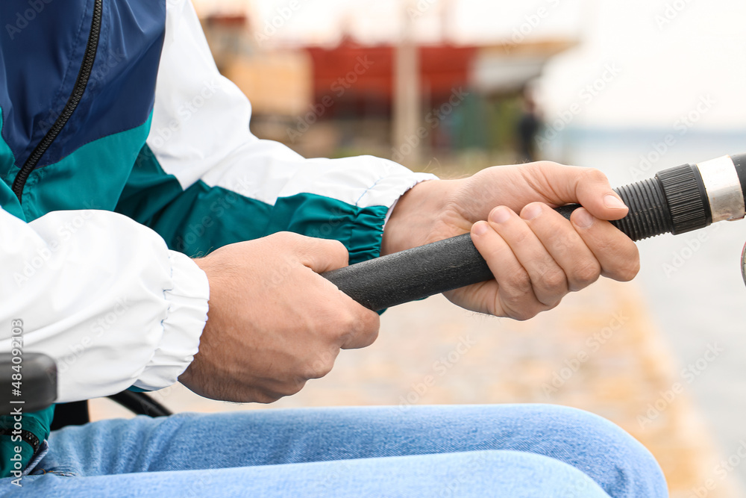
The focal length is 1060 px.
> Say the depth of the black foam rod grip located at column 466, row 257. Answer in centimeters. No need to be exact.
46
